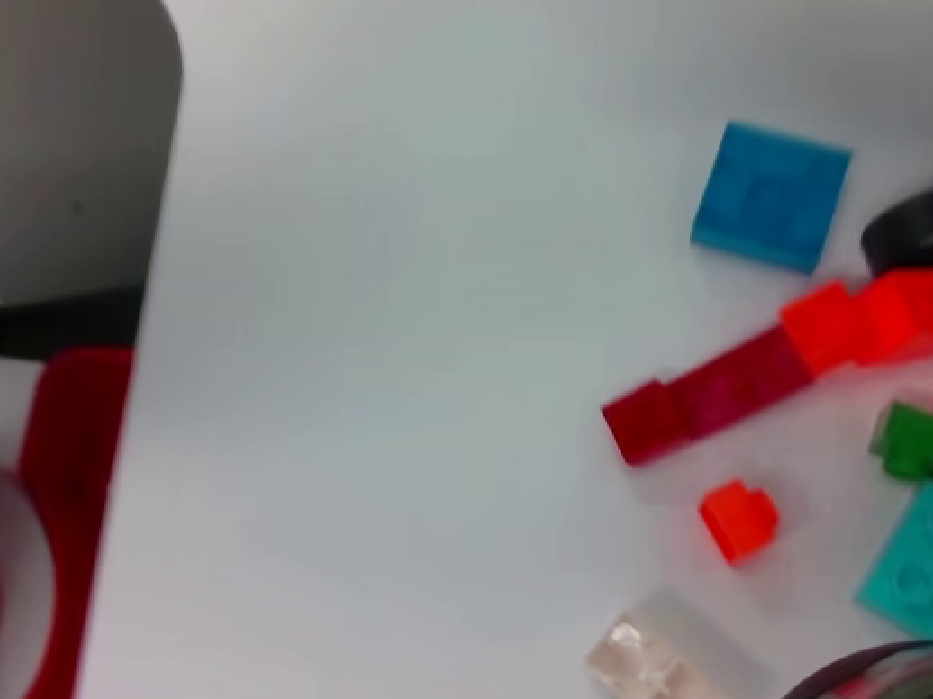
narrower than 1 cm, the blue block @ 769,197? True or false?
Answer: false
